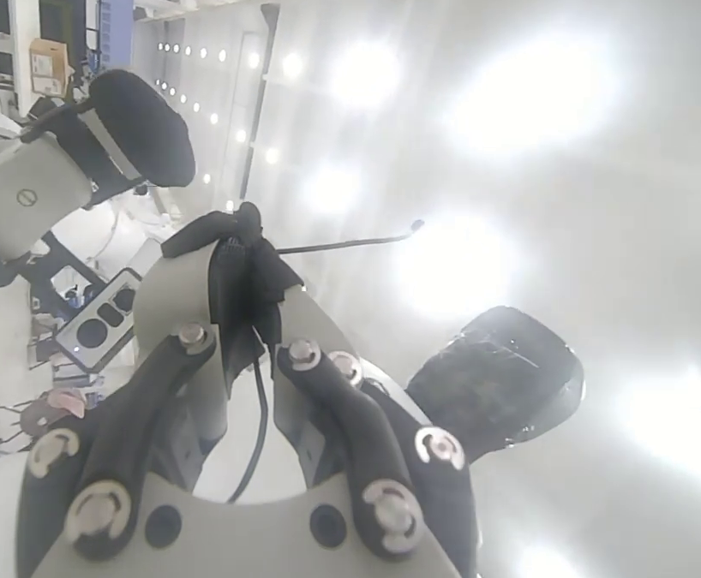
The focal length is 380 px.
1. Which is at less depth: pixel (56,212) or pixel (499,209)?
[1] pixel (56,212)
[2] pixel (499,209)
1
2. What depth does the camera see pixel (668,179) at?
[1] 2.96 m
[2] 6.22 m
1
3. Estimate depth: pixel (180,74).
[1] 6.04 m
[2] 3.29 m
1
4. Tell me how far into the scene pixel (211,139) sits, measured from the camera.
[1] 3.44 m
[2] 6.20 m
2
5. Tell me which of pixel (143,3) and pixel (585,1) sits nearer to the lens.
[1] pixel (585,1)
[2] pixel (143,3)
1
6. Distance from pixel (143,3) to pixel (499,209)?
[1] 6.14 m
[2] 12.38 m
1
